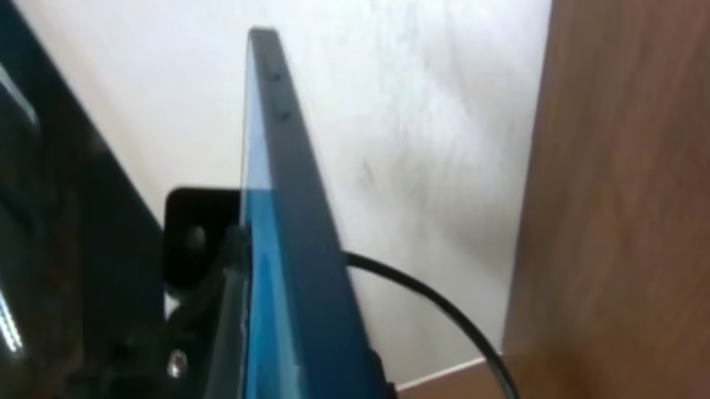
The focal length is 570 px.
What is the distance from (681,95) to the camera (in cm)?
37.5

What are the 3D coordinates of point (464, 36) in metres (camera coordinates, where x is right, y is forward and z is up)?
(0.088, 0.483, 0.133)

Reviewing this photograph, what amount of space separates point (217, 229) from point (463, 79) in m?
0.35

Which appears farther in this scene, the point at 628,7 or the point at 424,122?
the point at 424,122

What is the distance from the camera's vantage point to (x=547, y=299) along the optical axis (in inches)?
27.41

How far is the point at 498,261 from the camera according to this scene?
0.75 metres

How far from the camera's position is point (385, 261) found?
0.68 metres

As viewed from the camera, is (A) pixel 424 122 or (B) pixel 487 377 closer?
(A) pixel 424 122

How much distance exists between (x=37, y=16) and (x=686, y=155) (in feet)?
1.42

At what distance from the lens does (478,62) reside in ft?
1.67

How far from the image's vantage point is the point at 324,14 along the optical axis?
16.93 inches

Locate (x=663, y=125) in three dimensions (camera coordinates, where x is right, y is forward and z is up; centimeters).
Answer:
(20.4, 40.0, 4.8)

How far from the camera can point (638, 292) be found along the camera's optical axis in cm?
49.4

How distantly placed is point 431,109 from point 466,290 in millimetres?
342

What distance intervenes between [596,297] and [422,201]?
0.637 feet

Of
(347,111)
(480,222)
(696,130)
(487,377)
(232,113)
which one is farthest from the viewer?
(487,377)

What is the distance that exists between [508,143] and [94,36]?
1.310 ft

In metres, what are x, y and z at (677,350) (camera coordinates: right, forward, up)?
(0.251, 0.462, -0.119)

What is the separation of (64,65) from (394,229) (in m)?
0.38

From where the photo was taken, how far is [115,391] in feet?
0.58

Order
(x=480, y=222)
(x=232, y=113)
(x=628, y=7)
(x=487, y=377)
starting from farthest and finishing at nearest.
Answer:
(x=487, y=377) → (x=480, y=222) → (x=232, y=113) → (x=628, y=7)

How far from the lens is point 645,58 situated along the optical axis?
39.8 centimetres

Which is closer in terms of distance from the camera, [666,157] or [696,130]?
[696,130]
